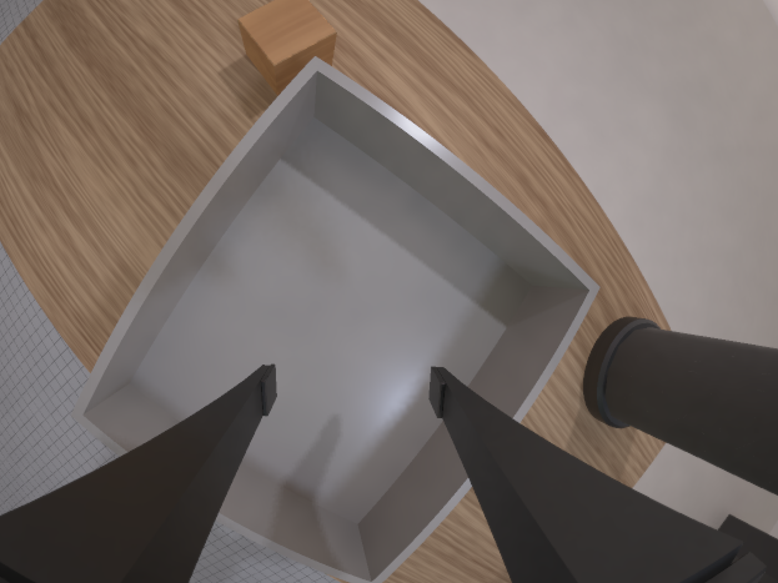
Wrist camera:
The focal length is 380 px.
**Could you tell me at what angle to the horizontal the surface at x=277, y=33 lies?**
roughly 0°

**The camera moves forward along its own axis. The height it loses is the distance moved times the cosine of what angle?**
roughly 13°

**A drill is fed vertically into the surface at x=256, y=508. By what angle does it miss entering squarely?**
roughly 90°

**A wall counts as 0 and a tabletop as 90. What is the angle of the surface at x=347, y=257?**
roughly 90°

